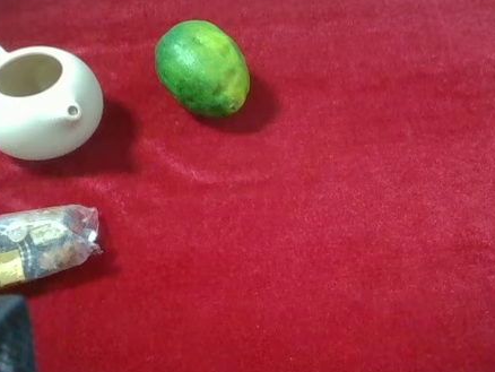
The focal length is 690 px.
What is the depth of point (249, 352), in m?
0.41
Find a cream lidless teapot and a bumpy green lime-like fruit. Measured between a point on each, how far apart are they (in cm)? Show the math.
Cream lidless teapot: at (34, 102), depth ~ 47.0 cm
Bumpy green lime-like fruit: at (202, 68), depth ~ 49.7 cm
Offset across the image ~ 11.4 cm
Depth offset = 49.7 - 47.0 = 2.7 cm
Straight-line distance = sqrt(offset across the image**2 + depth offset**2) = sqrt(11.4**2 + 2.7**2) = 11.7 cm
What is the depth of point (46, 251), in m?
0.43
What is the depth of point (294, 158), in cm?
51.0
